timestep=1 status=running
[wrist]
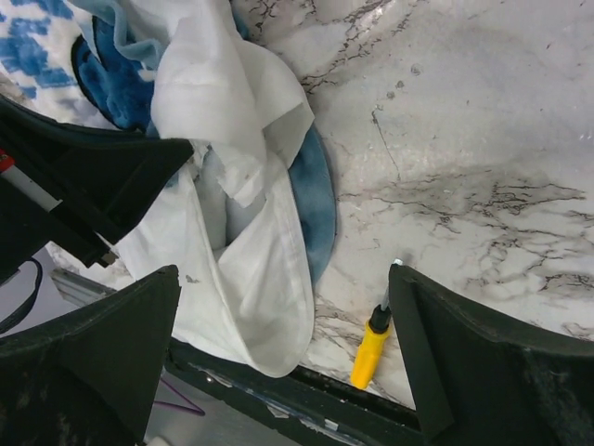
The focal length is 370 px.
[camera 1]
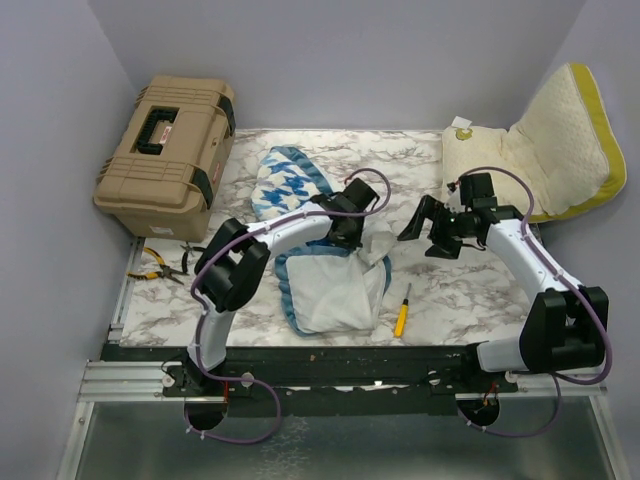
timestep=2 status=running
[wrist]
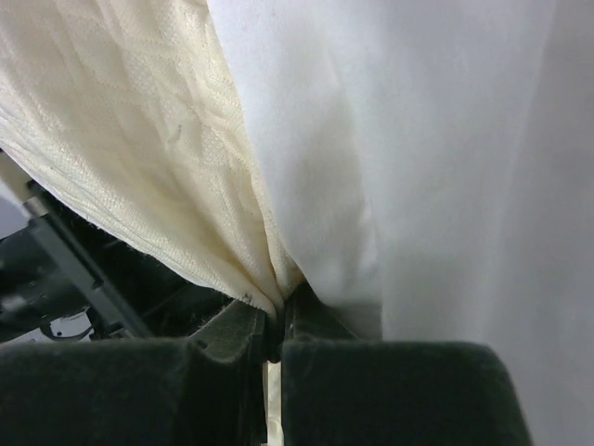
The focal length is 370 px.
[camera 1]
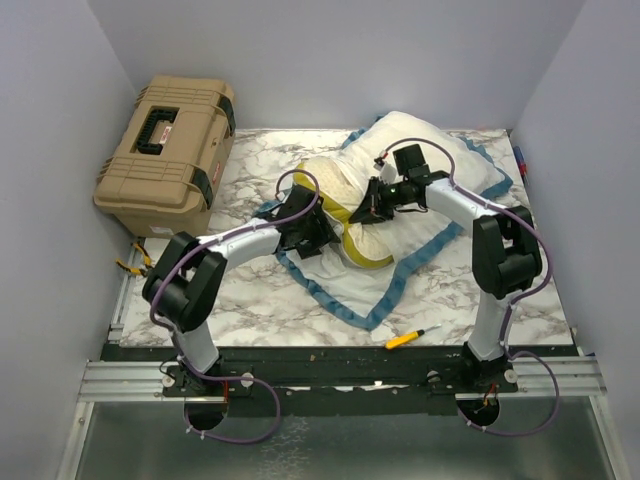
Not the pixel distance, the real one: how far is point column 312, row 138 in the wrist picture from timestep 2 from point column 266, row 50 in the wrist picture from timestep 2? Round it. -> Approx. 3 cm.
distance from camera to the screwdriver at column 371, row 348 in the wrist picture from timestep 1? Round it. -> Approx. 28 cm.
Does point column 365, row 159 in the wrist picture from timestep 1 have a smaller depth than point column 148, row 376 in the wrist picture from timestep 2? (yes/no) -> No.
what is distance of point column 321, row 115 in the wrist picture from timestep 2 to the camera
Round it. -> Approx. 10 cm.
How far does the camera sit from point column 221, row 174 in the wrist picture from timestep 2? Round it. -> Approx. 12 cm.
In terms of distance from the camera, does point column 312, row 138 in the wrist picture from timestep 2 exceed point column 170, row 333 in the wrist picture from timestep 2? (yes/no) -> No.
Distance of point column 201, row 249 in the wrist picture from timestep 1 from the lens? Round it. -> Approx. 28 cm.
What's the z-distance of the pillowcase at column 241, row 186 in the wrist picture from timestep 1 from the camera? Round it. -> Approx. 23 cm.
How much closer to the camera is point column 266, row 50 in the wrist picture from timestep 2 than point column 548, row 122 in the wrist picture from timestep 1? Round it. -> 7 cm.
